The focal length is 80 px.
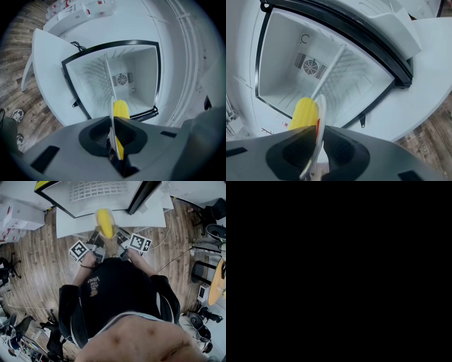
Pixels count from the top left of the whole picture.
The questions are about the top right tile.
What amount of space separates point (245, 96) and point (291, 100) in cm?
198.5

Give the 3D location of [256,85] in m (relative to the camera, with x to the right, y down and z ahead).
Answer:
(-0.350, -0.017, 0.225)

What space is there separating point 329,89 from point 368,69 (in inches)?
9.65

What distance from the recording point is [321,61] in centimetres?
39.8

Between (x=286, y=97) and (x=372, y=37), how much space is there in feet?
1.429

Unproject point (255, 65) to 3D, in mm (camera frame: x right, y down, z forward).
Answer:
(-299, -92, 182)

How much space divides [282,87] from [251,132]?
448.2 centimetres

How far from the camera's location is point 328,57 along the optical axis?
0.390 m

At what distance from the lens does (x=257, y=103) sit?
1133 millimetres

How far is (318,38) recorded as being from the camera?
1.100 ft

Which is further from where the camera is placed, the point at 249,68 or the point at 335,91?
the point at 249,68

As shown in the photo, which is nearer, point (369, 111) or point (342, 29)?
point (342, 29)

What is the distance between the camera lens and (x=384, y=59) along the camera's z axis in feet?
0.592

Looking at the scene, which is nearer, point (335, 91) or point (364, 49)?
point (364, 49)

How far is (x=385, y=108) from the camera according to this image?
271mm

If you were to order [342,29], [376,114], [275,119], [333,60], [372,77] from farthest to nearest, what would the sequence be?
[275,119], [333,60], [372,77], [376,114], [342,29]

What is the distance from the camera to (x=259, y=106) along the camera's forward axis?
1.169 metres

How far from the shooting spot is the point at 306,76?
433 mm

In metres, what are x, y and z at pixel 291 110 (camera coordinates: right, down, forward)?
(-0.224, 0.102, 0.332)

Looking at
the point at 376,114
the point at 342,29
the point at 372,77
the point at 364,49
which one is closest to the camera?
the point at 342,29

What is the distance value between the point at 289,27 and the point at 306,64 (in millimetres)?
213

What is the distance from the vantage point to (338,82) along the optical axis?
18.33 inches

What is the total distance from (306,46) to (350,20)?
0.999ft
